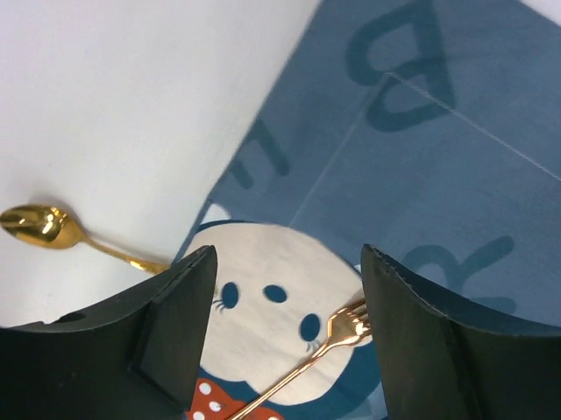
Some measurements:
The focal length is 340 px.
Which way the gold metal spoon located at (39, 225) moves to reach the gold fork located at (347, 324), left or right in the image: right.
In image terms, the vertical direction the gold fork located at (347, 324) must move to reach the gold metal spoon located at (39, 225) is up.
